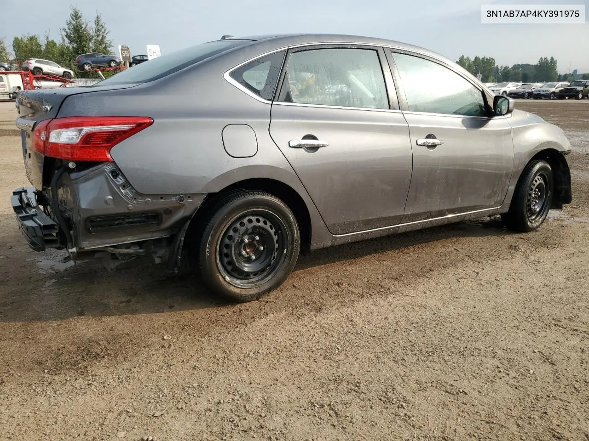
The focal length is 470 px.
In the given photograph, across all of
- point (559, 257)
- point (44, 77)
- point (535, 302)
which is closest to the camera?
point (535, 302)

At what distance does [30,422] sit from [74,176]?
1271 mm

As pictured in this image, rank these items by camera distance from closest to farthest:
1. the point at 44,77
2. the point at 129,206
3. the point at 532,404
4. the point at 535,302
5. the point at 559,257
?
the point at 532,404, the point at 129,206, the point at 535,302, the point at 559,257, the point at 44,77

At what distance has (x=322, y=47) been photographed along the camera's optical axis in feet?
11.5

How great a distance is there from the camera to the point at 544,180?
16.2ft

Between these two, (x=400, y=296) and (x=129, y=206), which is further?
(x=400, y=296)

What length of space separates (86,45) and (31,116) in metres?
48.1

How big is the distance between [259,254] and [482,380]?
162 centimetres

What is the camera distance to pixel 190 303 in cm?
327

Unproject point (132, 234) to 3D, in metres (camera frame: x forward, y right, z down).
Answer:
(2.81, -0.97, 0.09)

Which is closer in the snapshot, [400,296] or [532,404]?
[532,404]

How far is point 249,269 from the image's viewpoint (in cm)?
327

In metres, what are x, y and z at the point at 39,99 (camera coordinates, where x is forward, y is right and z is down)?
(2.87, -1.56, -0.74)

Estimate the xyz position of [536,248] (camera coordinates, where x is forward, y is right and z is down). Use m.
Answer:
(4.48, 2.31, 0.27)

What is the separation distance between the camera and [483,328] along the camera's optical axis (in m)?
2.98

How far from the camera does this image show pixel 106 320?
9.92 feet

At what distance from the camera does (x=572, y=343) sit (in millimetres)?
2818

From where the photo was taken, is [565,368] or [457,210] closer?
[565,368]

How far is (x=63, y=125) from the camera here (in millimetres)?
2586

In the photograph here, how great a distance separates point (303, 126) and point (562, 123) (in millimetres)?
17414

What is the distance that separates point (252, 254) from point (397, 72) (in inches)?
75.7

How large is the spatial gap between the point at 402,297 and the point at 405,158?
1.11 m

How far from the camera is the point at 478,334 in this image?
2912mm
